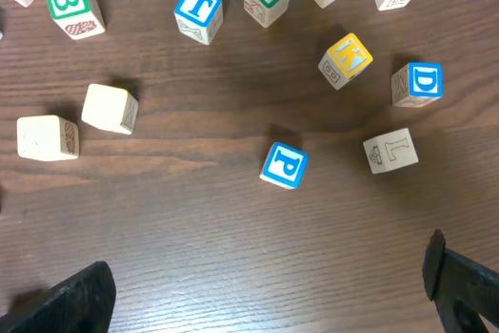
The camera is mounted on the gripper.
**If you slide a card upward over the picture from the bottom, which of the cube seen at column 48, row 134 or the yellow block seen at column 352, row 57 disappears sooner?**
the cube

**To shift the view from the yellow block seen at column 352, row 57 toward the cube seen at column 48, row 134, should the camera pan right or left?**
left

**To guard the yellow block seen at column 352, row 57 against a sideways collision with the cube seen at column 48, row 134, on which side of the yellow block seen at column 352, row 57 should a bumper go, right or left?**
left

